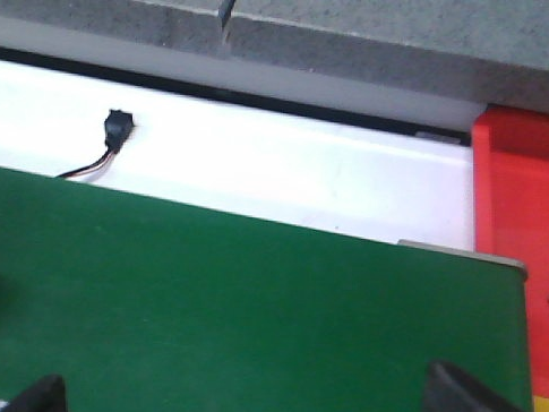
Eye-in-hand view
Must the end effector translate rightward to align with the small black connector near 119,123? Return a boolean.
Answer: False
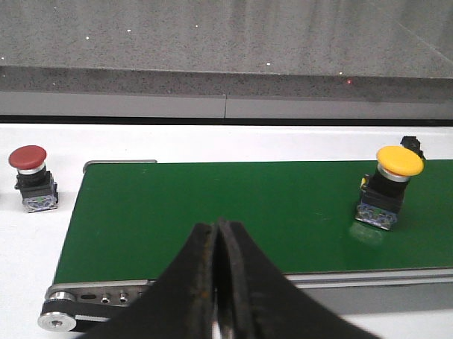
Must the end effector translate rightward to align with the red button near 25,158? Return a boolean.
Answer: False
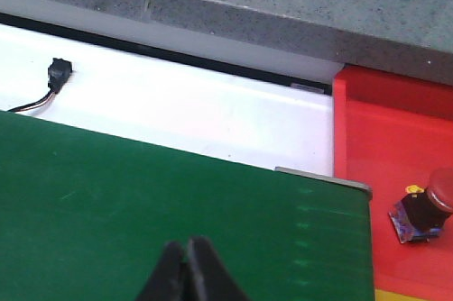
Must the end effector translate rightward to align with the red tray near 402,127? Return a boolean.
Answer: True
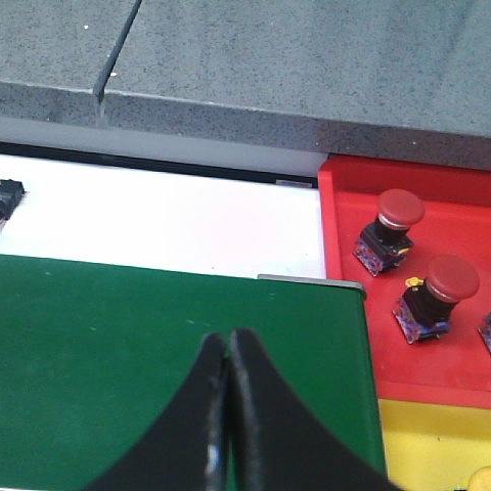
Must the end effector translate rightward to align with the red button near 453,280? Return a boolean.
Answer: True
